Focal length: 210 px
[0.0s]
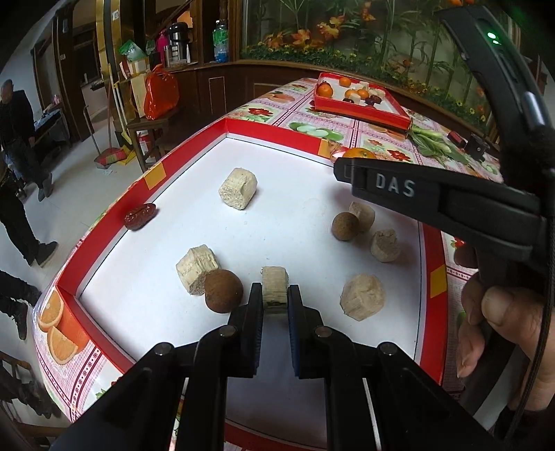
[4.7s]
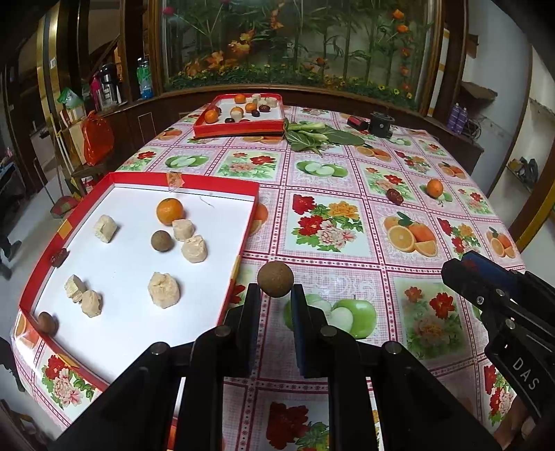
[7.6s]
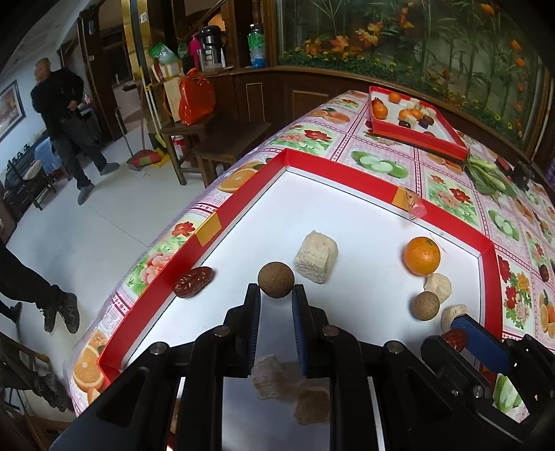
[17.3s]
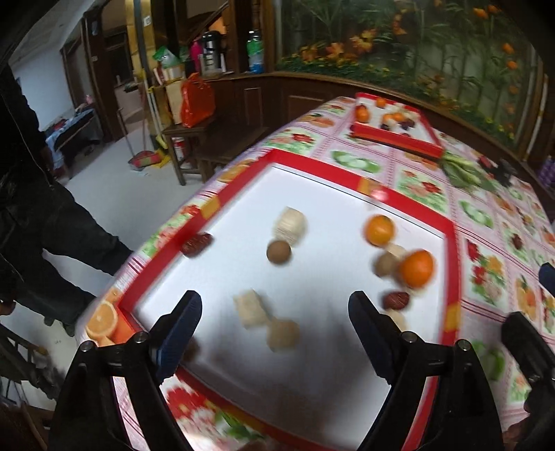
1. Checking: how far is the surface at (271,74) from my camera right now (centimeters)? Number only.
107.1
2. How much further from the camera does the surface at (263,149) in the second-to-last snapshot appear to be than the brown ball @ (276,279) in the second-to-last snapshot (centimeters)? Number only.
15.8
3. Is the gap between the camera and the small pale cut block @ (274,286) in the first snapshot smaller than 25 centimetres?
yes
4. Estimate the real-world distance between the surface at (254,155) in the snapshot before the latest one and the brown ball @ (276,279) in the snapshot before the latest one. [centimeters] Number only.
20.4
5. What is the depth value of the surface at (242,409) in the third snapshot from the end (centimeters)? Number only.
11.9
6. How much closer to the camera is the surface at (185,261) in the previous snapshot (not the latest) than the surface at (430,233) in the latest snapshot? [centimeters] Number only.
7.2
